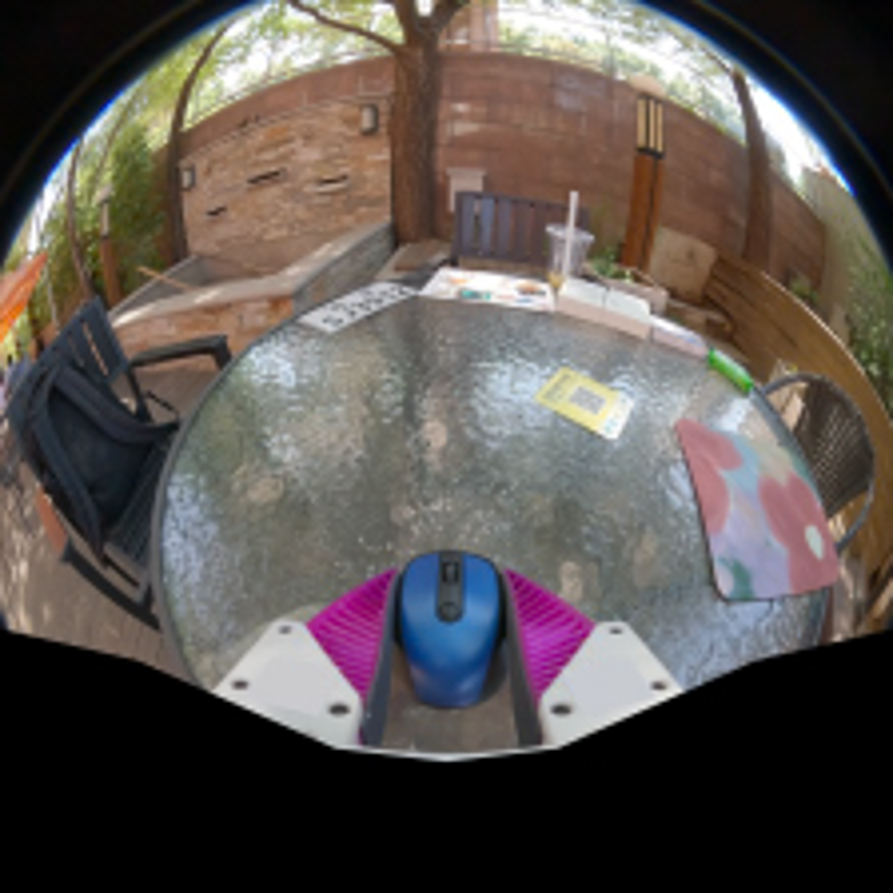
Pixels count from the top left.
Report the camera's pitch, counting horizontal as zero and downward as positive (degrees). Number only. 45
